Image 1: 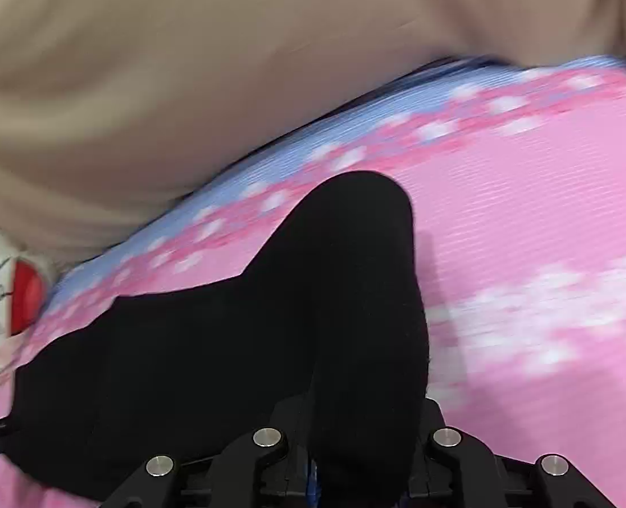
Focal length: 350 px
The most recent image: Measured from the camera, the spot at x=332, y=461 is 3 inches away.
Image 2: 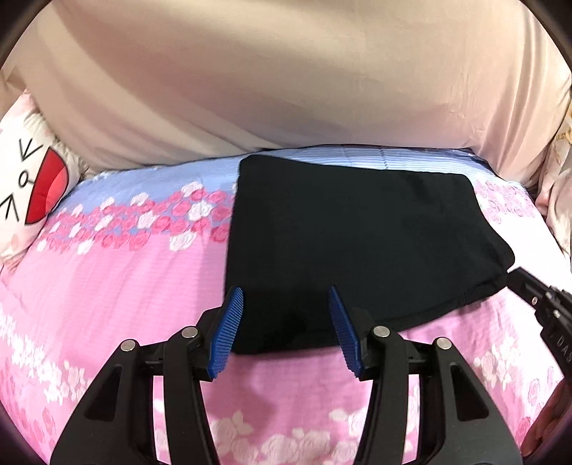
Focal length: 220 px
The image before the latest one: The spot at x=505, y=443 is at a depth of 5 inches.
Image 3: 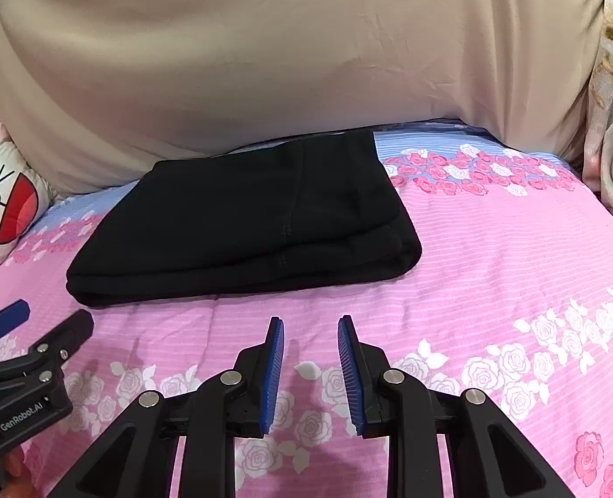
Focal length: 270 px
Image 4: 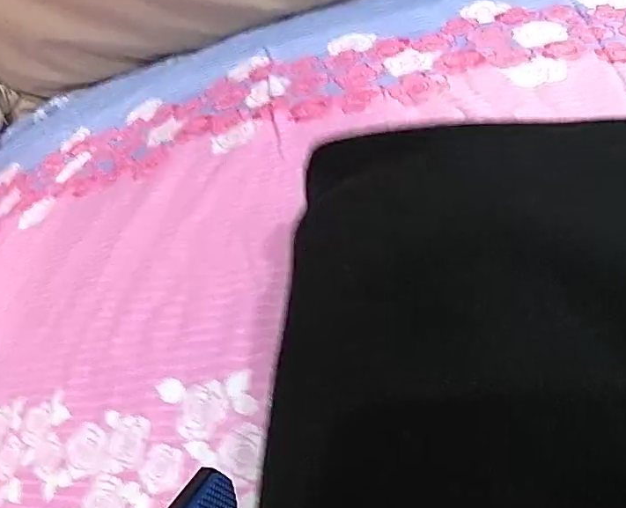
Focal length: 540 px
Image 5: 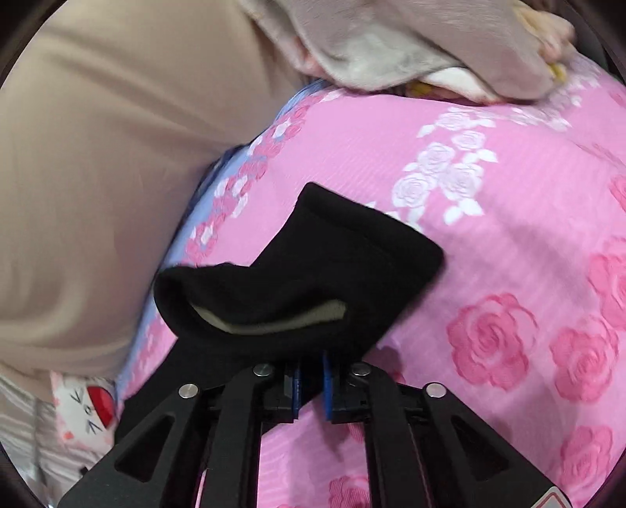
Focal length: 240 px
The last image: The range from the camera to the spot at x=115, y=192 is 11 inches.
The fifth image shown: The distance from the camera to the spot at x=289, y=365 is 3 inches.
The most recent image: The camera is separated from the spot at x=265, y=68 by 11 inches.
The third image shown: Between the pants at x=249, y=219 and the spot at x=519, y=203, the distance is 12 inches.
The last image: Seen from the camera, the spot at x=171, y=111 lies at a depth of 10 inches.
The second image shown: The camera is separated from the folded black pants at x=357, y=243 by 8 inches.
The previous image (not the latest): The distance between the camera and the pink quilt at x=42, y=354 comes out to 11 inches.
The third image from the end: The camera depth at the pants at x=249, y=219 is 8 inches.
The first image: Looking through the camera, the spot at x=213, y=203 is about 19 inches away.
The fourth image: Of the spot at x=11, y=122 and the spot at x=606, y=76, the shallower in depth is the spot at x=606, y=76.
